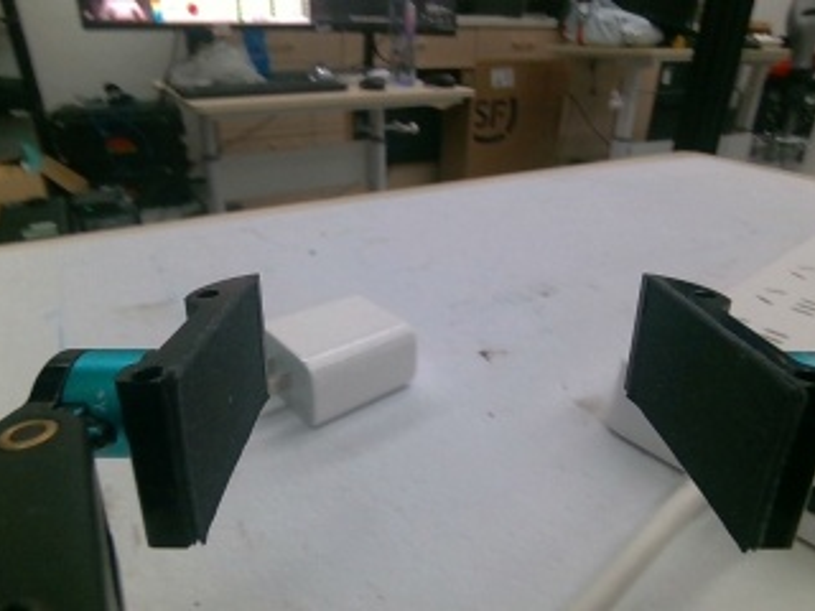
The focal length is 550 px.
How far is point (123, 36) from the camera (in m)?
2.546
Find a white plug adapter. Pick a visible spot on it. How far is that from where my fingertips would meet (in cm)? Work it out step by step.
Where the fingertips would meet: pixel (450, 336), depth ≈ 11.2 cm
White plug adapter: pixel (342, 347), depth ≈ 20.6 cm
Ahead = object depth - fingertip depth = 20.6 - 11.2 = 9.4 cm
Right of the fingertips ≈ -3.1 cm
Down from the fingertips ≈ 1.0 cm
Distance = √(ahead² + right² + down²) = √(9.4² + (-3.1)² + 1.0²) = 9.9 cm
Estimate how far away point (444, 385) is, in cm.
22.9
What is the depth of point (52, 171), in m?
2.166
